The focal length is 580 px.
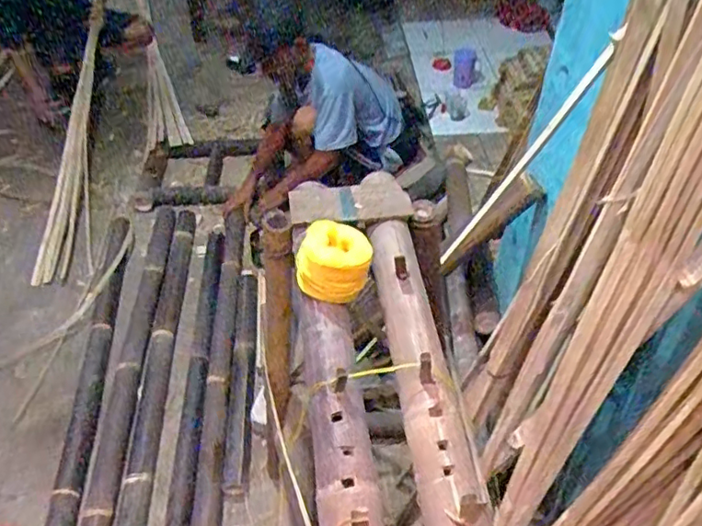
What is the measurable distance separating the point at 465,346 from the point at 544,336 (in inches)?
29.72

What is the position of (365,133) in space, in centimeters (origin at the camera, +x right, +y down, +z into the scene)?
(5.7, -51.1, 229.6)

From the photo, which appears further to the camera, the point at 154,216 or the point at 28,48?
the point at 154,216

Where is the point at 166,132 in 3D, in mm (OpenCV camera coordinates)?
(-776, -546, 2415)

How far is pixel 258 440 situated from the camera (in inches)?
63.17

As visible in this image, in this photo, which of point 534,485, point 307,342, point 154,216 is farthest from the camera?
point 154,216

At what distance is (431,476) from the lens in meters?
0.62

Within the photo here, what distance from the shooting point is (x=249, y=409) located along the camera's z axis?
166.2cm

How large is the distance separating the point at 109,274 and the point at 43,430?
0.51 meters

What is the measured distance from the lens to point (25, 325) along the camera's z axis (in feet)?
5.97

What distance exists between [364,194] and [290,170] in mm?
1324

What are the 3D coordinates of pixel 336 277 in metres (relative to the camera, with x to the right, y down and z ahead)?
(-0.021, 0.020, 0.805)

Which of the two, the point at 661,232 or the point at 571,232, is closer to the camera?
the point at 661,232

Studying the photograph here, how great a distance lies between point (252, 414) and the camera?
1645mm

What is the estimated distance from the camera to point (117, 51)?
1.70 metres

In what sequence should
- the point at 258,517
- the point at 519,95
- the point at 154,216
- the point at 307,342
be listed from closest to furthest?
1. the point at 307,342
2. the point at 258,517
3. the point at 154,216
4. the point at 519,95

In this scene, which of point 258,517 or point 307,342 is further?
point 258,517

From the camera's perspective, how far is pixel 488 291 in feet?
5.70

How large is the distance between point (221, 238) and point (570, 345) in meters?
1.67

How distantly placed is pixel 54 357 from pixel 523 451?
134.4 cm

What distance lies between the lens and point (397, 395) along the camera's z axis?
0.69 m

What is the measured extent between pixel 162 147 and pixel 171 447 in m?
1.34

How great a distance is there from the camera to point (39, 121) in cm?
186.1
